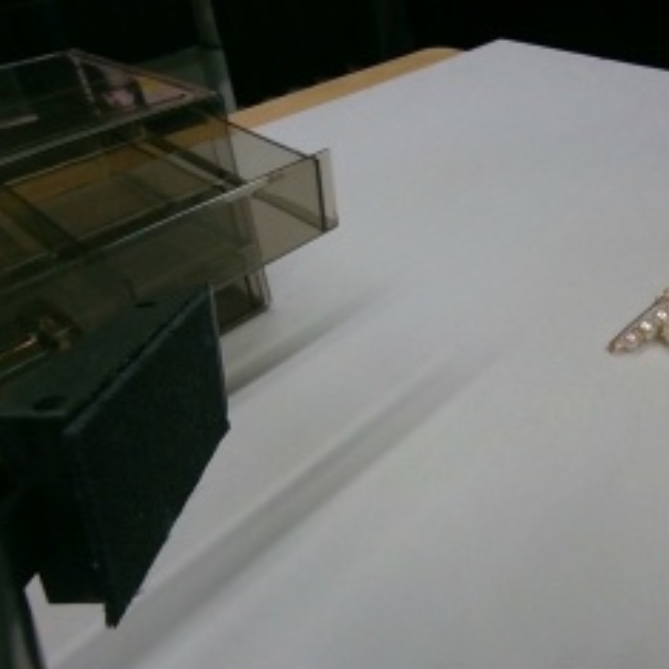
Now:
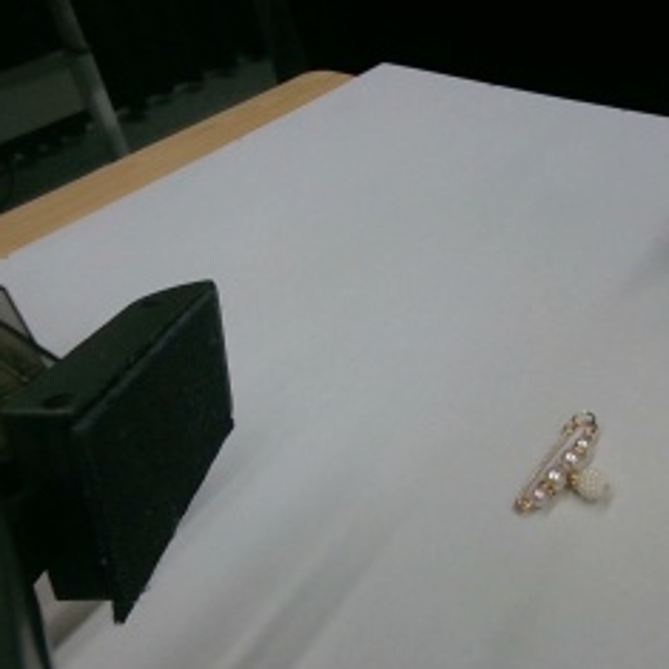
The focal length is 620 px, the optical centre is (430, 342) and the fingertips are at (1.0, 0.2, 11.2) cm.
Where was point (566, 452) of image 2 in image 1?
[657, 311]
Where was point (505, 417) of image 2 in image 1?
[602, 287]
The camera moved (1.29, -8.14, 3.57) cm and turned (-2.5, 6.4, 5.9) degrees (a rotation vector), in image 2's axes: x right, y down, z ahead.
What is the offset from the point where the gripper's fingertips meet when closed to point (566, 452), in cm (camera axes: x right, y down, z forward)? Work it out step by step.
In image 1: (657, 311)
Lens distortion: small
Corrected for the turn = (657, 311) rotated by (2.5, -6.4, -5.9) degrees = (576, 266)
Shift in y = 266 − 452 = -186 px
Pixels from centre = 266 − 342 = -76 px
Depth = (focal length × move down − pixels from centre × move ahead) ÷ shift = (620 × (-8.14) − (-76) × 3.57) ÷ (-186) = (-5046.8 − (-271.32)) ÷ (-186) = -4775.48 ÷ (-186) = 25.7 cm
Right of the camera = (x − centre x) × depth ÷ focal length = (566 − 430) × 25.7 ÷ 620 = 5.6 cm
Down from the camera = (y − centre y) × depth ÷ focal length = (452 − 342) × 25.7 ÷ 620 = 4.6 cm
From the fingertips = (right, down, depth) − fingertips = (5.6, 4.6, 25.7) − (1.0, 0.2, 11.2) = (4.6, 4.4, 14.5) cm
Between the fingers? no
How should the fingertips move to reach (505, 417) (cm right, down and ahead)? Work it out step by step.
In image 1: (602, 287)
Lens distortion: small
Corrected for the turn = (602, 287) rotated by (2.5, -6.4, -5.9) degrees = (522, 248)
Shift in y = 248 − 417 = -169 px
Pixels from centre = 248 − 342 = -94 px
Depth = (focal length × move down − pixels from centre × move ahead) ÷ shift = (620 × (-8.14) − (-94) × 3.57) ÷ (-169) = (-5046.8 − (-335.58)) ÷ (-169) = -4711.22 ÷ (-169) = 27.9 cm
Right of the camera = (x − centre x) × depth ÷ focal length = (505 − 430) × 27.9 ÷ 620 = 3.4 cm
Down from the camera = (y − centre y) × depth ÷ focal length = (417 − 342) × 27.9 ÷ 620 = 3.4 cm
From the fingertips = (right, down, depth) − fingertips = (3.4, 3.4, 27.9) − (1.0, 0.2, 11.2) = (2.4, 3.2, 16.7) cm
Between the fingers? no
